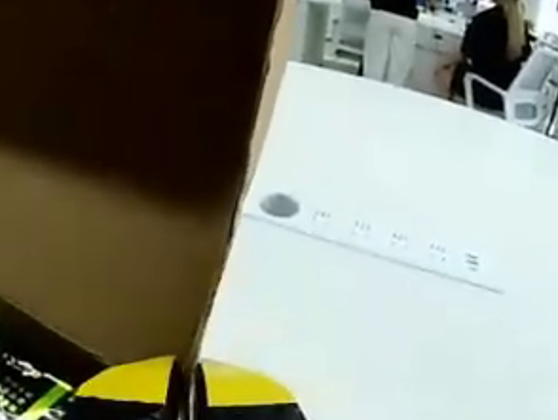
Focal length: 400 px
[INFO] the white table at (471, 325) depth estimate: 30.9 centimeters
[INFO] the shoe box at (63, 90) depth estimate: 15.2 centimeters
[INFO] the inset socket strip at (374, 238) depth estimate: 39.1 centimeters
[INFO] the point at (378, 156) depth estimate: 54.1 centimeters
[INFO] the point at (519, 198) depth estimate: 50.9 centimeters
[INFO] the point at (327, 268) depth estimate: 34.5 centimeters
